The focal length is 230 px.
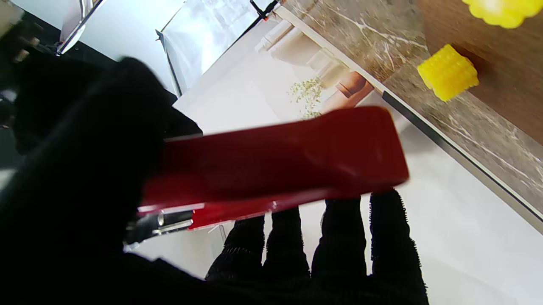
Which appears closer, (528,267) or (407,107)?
(528,267)

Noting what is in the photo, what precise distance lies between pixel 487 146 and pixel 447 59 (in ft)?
0.692

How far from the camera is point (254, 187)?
0.084 meters

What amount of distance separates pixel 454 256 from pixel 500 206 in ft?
0.424

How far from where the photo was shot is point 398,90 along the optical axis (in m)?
0.480

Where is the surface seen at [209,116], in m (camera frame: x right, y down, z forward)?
(-0.262, -0.161, 0.933)

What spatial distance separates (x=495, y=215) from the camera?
43.6 centimetres

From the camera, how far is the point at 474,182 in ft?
1.544

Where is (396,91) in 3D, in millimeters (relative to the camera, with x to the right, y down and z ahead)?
(263, -140, 499)

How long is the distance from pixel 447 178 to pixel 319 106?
0.368 metres

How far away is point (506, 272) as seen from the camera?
400mm

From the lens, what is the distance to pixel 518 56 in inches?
6.75

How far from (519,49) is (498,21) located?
2.71 inches

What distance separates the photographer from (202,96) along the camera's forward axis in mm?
996

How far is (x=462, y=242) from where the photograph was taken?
0.447m

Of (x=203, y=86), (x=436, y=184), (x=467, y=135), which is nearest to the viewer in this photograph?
(x=467, y=135)

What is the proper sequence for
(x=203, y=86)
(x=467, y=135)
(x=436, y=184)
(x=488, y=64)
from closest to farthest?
(x=488, y=64) < (x=467, y=135) < (x=436, y=184) < (x=203, y=86)

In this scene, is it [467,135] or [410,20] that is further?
[467,135]

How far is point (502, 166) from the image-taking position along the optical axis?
340 millimetres

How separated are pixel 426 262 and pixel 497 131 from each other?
30.2 centimetres

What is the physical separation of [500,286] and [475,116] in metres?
0.321

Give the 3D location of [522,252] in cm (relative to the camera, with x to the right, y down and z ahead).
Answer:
(43.8, 17.1, 39.9)

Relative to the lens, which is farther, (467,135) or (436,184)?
(436,184)
